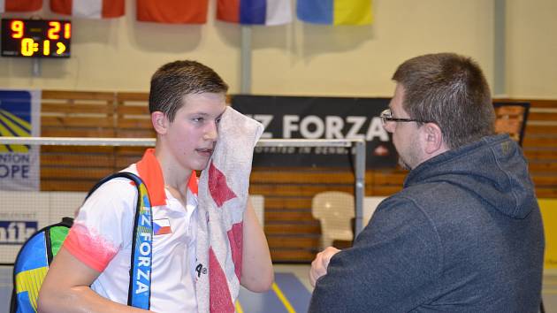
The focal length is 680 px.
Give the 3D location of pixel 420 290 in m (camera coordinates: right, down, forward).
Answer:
(0.37, 0.35, 1.78)

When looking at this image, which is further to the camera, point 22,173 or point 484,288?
point 22,173

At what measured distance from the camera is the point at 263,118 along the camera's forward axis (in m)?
10.6

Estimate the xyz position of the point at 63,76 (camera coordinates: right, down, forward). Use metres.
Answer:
(-3.37, -1.25, 10.67)

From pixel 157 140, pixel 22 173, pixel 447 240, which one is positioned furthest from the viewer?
pixel 22 173

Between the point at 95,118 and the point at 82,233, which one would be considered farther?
the point at 95,118

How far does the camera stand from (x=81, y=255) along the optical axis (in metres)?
1.94

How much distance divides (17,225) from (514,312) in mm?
9117

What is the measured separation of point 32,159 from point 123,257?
8.86 metres

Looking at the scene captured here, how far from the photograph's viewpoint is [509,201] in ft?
5.94

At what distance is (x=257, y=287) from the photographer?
258 centimetres

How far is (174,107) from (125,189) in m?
0.36

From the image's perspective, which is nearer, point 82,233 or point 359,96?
point 82,233

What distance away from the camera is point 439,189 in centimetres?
182

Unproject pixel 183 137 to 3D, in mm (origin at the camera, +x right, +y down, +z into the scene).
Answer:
(-319, -64, 2289)

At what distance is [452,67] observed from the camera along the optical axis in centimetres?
193

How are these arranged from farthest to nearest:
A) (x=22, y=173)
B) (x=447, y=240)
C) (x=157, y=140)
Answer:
(x=22, y=173) > (x=157, y=140) > (x=447, y=240)

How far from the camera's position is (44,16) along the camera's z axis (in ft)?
34.8

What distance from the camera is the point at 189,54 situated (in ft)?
35.8

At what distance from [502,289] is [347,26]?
31.9 ft

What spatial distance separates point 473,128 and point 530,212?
291mm

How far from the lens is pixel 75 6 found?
406 inches

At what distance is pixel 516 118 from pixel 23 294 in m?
6.26
